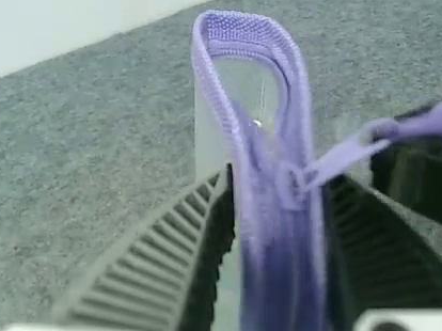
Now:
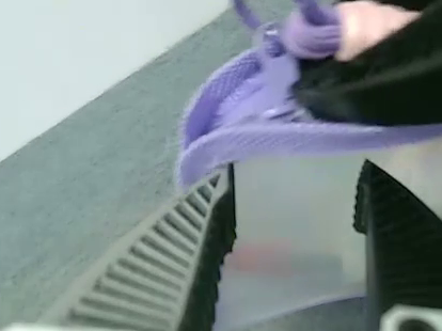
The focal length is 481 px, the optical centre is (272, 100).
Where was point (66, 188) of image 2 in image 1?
out of view
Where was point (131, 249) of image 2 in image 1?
on the gripper
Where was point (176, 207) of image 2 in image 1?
on the gripper
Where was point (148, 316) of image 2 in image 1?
on the gripper
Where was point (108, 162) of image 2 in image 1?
[3, 162]
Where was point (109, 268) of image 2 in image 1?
on the gripper
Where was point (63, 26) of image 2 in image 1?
out of view
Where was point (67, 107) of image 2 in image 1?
out of view
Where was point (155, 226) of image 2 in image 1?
on the gripper
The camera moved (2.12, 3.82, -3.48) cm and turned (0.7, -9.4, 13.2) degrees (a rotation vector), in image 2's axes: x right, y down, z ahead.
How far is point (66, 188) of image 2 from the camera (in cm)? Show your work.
Same point in image 1: out of view, so can't triangulate
Depth ≈ 45.3 cm
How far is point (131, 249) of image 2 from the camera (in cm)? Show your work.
Same point in image 1: it moves with the camera, so can't triangulate
Depth ≈ 9.5 cm
